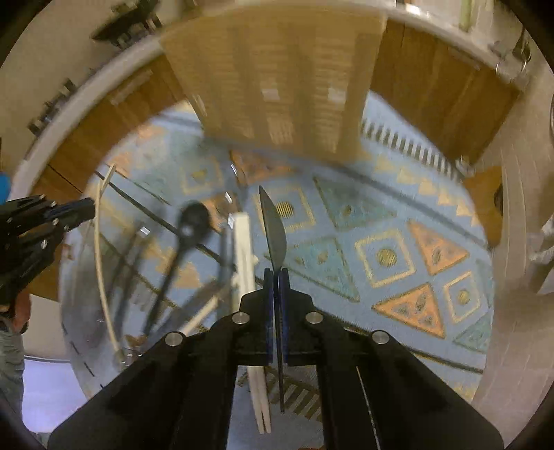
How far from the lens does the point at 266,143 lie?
215mm

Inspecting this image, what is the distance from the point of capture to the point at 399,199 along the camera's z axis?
7.27 inches

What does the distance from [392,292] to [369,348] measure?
4.47 inches

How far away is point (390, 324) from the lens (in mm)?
146

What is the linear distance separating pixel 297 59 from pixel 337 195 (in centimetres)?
12.4

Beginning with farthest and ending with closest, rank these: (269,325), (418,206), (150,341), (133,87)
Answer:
(133,87)
(418,206)
(150,341)
(269,325)

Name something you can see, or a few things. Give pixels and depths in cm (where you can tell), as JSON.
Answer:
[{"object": "blue patterned rug", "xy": [381, 256], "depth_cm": 16.8}, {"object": "dark spoon", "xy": [273, 225]}, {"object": "black spoon", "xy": [192, 221], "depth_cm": 18.0}, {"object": "glass table", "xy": [79, 311]}]

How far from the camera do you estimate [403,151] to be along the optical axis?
0.672 ft

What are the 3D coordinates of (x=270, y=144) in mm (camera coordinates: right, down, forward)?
(-6, -85, 214)

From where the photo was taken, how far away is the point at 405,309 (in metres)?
0.148

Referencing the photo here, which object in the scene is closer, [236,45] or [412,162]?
[236,45]

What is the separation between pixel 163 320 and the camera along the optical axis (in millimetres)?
165

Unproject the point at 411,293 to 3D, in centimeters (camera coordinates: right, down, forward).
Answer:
(11.7, 5.9, 15.2)

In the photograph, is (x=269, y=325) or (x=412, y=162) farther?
(x=412, y=162)

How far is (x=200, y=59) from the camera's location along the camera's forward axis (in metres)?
0.131

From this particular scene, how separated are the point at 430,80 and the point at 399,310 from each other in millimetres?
904

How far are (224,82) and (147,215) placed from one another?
16.2 cm

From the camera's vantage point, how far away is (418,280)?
0.156 meters
